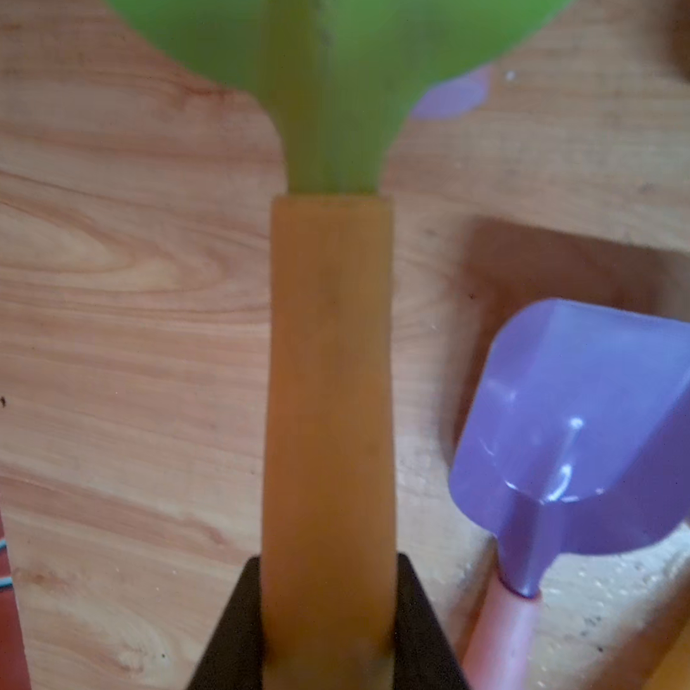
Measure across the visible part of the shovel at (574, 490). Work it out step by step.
True size ~ 7.3 cm
Opposite edges: (472, 404), (642, 547)
Apparent size = sqrt((642 - 472)**2 + (547 - 404)**2) = 222 px
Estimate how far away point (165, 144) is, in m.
0.145
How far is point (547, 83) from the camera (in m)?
0.118
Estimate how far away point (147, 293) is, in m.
0.163
